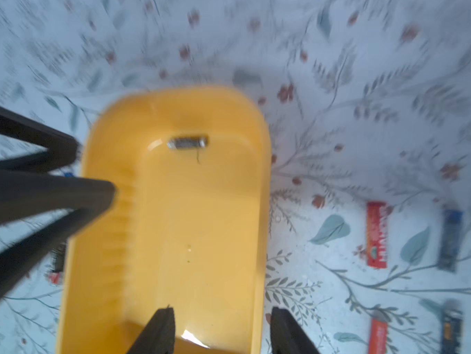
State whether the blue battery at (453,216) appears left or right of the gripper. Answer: right
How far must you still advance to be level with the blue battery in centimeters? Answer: 8.4 cm
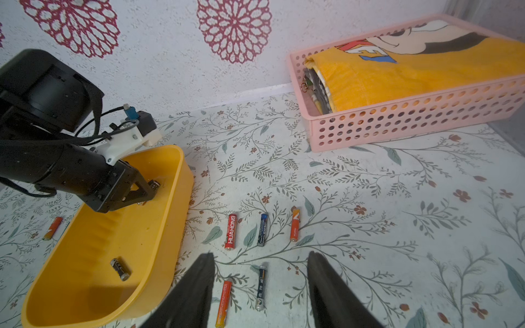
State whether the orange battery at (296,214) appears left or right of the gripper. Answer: right
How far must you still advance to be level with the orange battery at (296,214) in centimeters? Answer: 14.3 cm
